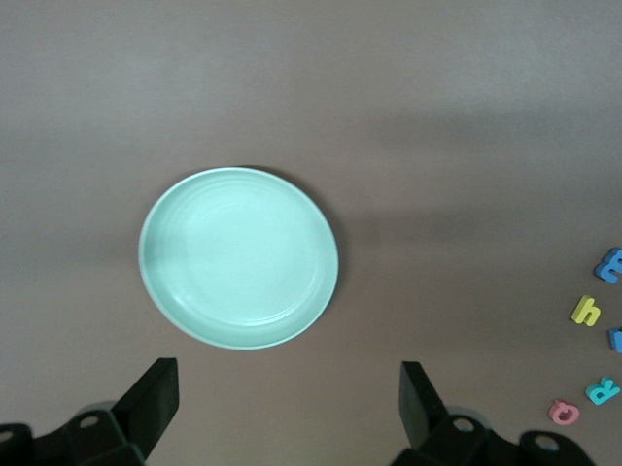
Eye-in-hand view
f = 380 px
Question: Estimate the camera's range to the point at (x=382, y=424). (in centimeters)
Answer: 48.9 cm or so.

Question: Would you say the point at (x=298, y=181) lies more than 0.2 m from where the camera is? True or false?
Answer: true

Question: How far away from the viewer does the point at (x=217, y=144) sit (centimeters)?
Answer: 36.7 cm, roughly.

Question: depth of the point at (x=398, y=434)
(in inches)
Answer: Looks like 19.5 in.

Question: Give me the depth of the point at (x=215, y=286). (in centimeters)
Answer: 41.5 cm or so.

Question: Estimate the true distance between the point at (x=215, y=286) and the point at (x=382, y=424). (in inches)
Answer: Best guess: 11.2 in.

